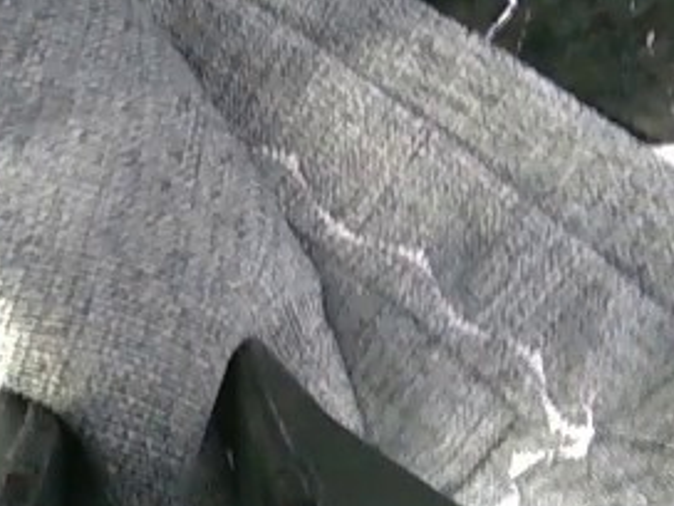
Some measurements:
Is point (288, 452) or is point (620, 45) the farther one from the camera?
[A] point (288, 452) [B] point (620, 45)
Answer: B
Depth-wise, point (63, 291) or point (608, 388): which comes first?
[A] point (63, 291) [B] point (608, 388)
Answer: A
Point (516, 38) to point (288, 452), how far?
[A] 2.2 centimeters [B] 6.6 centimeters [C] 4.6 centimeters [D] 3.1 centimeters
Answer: B
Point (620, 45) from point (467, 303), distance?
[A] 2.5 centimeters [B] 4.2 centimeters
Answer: B
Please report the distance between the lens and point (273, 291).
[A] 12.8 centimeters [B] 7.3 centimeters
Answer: A
